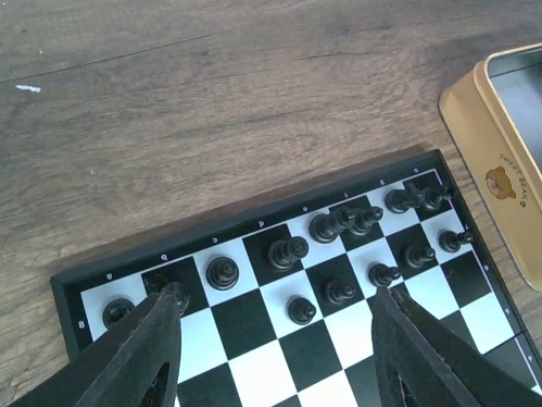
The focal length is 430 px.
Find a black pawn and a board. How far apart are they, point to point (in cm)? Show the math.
Black pawn: pixel (223, 271), depth ≈ 24.9 cm
Board: pixel (252, 364), depth ≈ 24.4 cm
Gap across the image ≈ 5.5 cm
Depth gap = 24.9 - 24.4 = 0.5 cm
Distance = sqrt(gap across the image^2 + depth gap^2) = sqrt(5.5^2 + 0.5^2) = 5.5 cm
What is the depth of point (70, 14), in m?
0.307
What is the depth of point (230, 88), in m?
0.320
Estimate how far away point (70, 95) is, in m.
0.287
